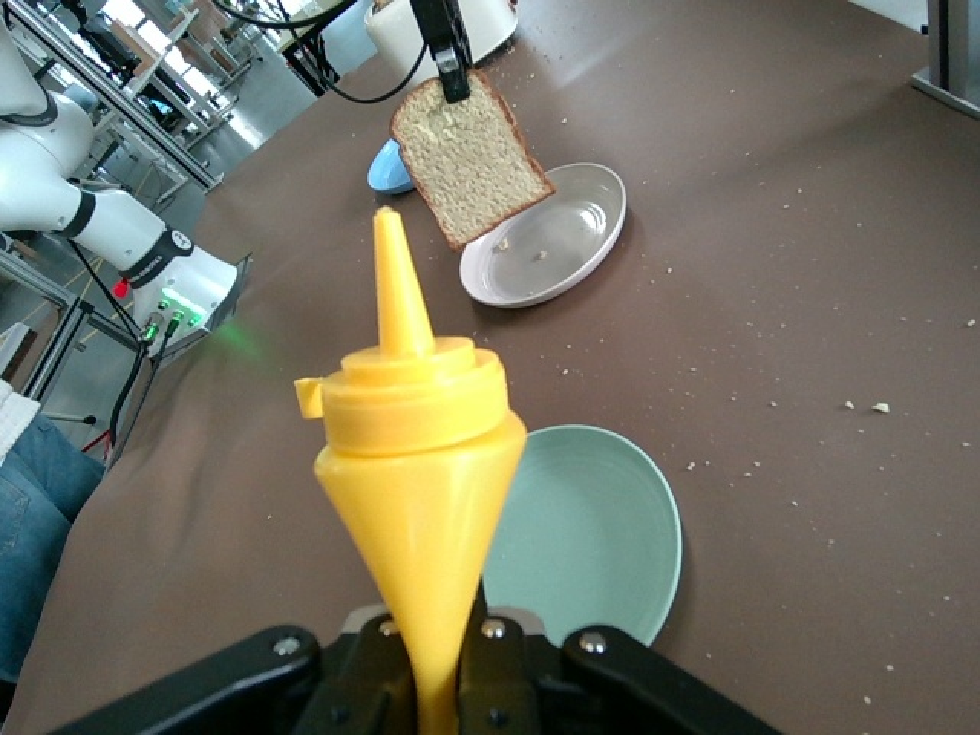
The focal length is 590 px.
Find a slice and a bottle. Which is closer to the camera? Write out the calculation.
Slice: pixel (470, 164), depth ≈ 49.8 cm
Bottle: pixel (417, 463), depth ≈ 11.0 cm
Compare the depths: 11.0 < 49.8
Closer to the camera: bottle
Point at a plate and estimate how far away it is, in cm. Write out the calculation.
Position in the image: (548, 245)
Opposite edges: (481, 302), (618, 177)
Size in pixels = sqrt((618 - 481)^2 + (302 - 177)^2) = 185 px
Actual size ≈ 19.1 cm
Depth = focal length * actual size / size in pixels = 590 * 19.1 / 185 = 60.9 cm
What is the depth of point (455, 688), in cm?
11.2
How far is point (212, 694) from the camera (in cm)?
9.6
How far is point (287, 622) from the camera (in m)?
0.56
